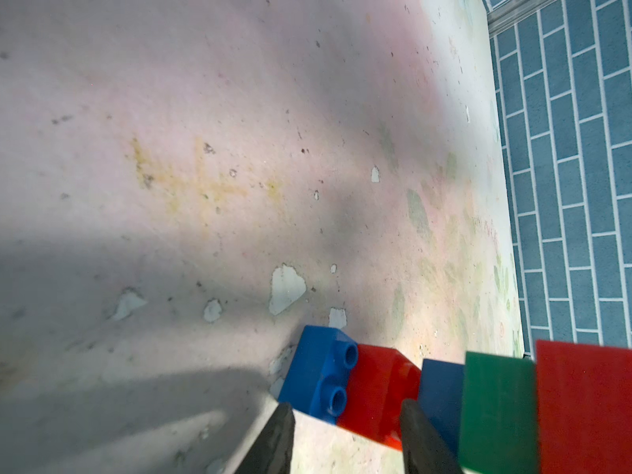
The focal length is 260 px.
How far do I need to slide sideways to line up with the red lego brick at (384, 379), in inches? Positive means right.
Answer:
0.6
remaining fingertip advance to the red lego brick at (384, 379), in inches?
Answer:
0.3
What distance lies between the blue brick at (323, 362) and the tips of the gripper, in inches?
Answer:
0.6
